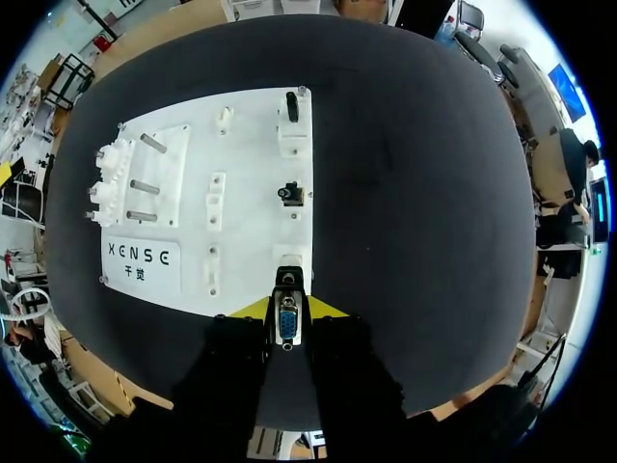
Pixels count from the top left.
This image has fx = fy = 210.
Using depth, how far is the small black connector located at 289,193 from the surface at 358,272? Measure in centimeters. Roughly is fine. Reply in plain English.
My estimate is 10 cm.
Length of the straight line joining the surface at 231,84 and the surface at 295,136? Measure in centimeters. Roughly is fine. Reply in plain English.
The distance is about 14 cm.
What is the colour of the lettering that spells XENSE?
Black
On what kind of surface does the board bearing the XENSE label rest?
A dark tabletop
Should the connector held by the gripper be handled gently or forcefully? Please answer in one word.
Gently
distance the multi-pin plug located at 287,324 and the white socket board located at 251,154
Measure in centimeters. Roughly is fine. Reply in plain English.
Just about 16 cm.
